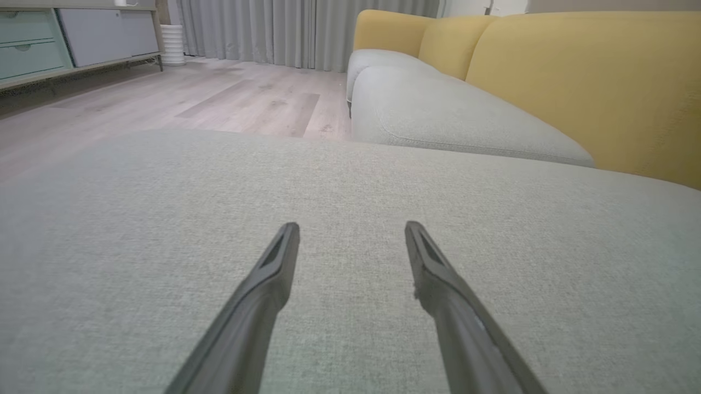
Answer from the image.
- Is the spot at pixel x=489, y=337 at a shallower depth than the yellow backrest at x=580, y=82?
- yes
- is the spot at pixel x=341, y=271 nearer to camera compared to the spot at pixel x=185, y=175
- yes
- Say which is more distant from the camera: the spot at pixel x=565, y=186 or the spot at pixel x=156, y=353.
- the spot at pixel x=565, y=186
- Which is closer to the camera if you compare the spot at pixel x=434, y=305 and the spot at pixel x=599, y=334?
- the spot at pixel x=434, y=305
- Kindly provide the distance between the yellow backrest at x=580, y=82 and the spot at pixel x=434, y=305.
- approx. 100.1 cm
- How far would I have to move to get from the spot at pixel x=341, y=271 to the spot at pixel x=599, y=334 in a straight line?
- approx. 17.2 cm
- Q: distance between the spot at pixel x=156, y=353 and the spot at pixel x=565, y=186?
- approx. 42.9 cm
